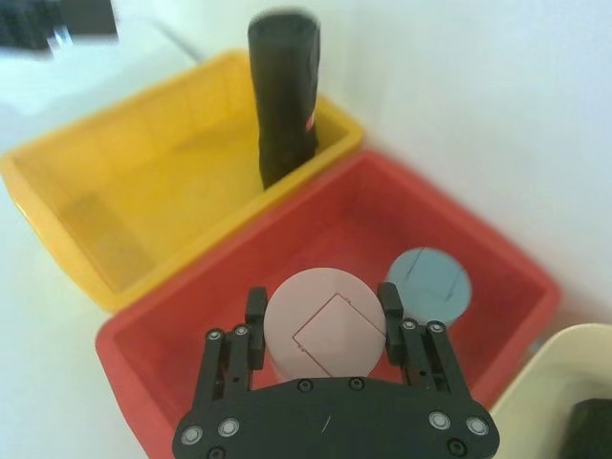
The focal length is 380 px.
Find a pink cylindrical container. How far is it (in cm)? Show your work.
Pixel: (325, 321)
Edges: (264, 326), (385, 319)
Apparent span = sqrt((385 - 264)**2 + (326 - 319)**2) = 121 px
True span ~ 5.0 cm
Depth = focal length * true span / apparent span = 380 * 5.0 / 121 = 15.7 cm
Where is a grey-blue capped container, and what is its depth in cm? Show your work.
Pixel: (430, 287)
Edges: (399, 256), (459, 316)
Apparent span = sqrt((459 - 399)**2 + (316 - 256)**2) = 85 px
True span ~ 4.9 cm
Depth = focal length * true span / apparent span = 380 * 4.9 / 85 = 21.9 cm
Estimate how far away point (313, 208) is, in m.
0.297
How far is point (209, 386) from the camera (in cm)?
12.4
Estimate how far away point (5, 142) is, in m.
0.397
